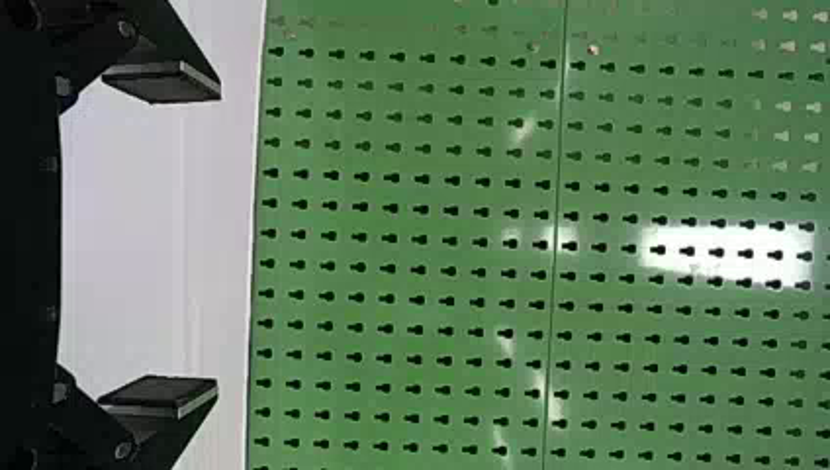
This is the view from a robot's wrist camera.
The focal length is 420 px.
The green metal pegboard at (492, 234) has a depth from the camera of 69.6 cm.
